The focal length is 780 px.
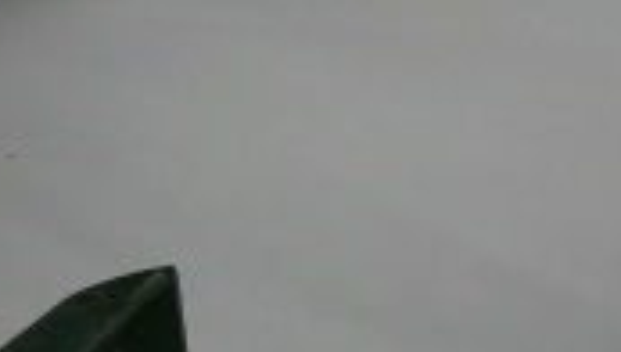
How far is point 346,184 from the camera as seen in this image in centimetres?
30.2

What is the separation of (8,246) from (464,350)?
0.18 m

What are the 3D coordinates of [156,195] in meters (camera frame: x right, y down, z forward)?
(-0.057, 0.008, 0.321)

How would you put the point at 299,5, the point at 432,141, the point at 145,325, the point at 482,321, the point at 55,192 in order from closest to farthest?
the point at 145,325
the point at 482,321
the point at 432,141
the point at 55,192
the point at 299,5

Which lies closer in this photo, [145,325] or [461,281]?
[145,325]

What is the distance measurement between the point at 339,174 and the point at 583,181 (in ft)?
0.31

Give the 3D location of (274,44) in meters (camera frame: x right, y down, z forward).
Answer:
(-0.015, -0.061, 0.387)

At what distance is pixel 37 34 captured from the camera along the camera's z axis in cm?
43.6

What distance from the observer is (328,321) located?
10.02 inches

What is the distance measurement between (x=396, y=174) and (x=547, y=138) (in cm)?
6.1

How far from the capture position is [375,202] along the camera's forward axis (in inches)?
11.48

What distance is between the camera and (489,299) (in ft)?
0.80

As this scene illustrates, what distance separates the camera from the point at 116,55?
40.6 centimetres

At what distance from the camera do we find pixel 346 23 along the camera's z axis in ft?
1.27

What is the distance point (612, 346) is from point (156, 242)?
0.550ft

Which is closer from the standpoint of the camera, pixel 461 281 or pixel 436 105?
pixel 461 281

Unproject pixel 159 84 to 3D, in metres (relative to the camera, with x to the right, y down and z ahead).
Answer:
(-0.065, -0.040, 0.380)

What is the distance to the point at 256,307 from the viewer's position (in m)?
0.27

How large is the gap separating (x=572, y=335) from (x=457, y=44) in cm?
16.9

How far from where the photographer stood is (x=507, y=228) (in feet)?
0.87

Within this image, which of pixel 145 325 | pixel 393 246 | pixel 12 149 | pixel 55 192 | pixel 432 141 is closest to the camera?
pixel 145 325

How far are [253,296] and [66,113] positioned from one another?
0.503 feet

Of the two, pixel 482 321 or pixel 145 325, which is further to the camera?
pixel 482 321
